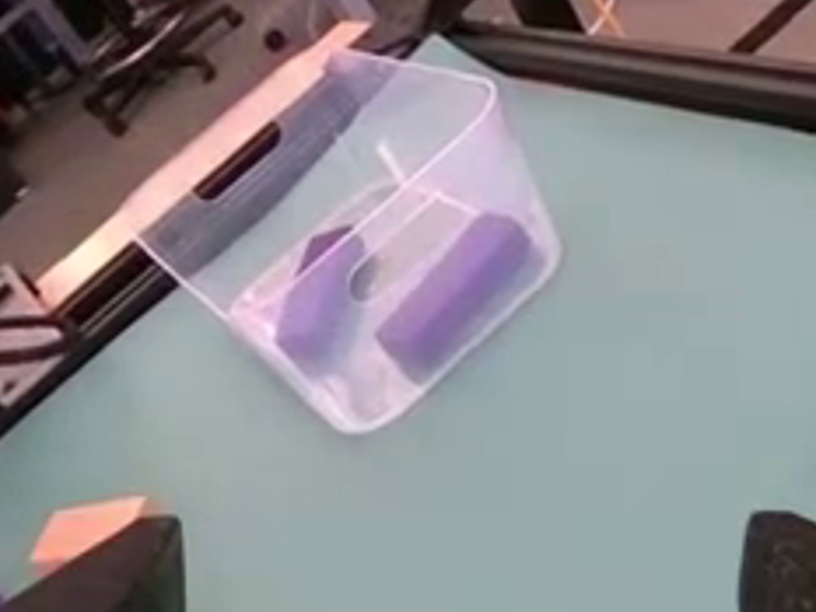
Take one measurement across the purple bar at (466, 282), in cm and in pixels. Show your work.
True size ≈ 7.2 cm
Endpoints: (397, 363), (516, 225)
Size in pixels = √((516 - 397)² + (363 - 225)²) = 182 px
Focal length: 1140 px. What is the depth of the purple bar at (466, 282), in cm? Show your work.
Depth = focal length · true size / size in pixels = 1140 · 7.2 / 182 = 45.1 cm
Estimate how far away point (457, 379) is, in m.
0.456
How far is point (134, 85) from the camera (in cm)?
379.7
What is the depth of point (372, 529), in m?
0.419
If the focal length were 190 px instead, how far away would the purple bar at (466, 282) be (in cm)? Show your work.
Depth = focal length · true size / size in pixels = 190 · 7.2 / 182 = 7.5 cm
